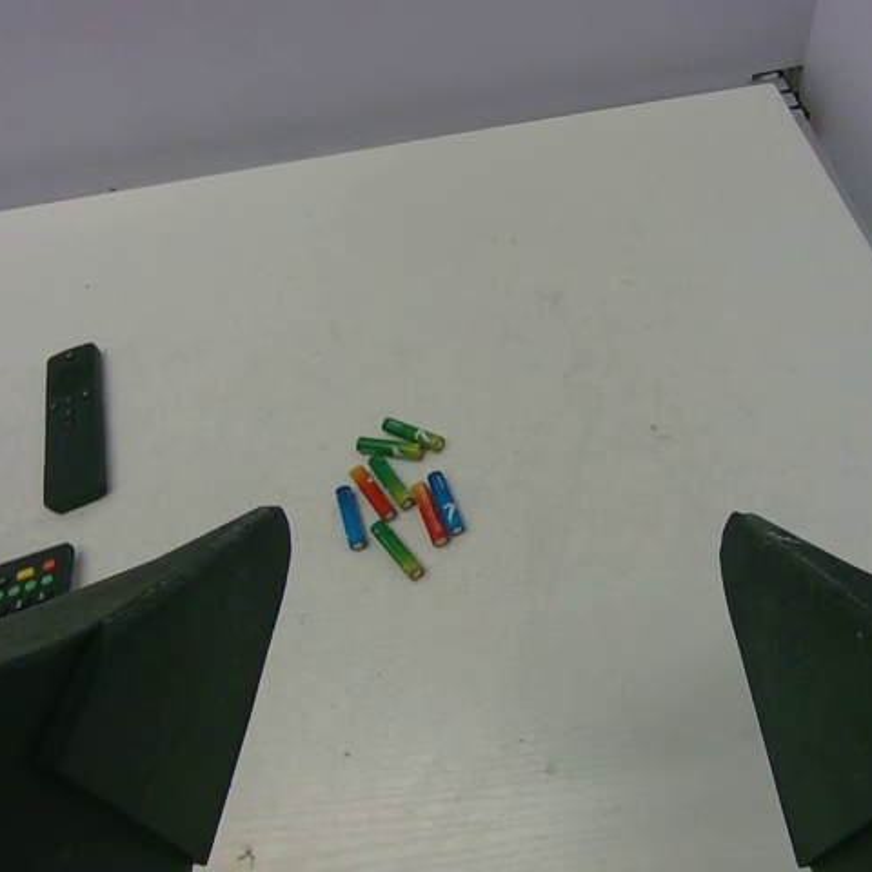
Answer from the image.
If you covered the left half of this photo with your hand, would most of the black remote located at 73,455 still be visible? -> no
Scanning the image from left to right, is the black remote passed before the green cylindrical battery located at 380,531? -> yes
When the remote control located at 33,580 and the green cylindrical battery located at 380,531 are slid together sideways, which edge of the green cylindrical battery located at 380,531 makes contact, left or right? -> left
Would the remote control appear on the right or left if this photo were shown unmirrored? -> left
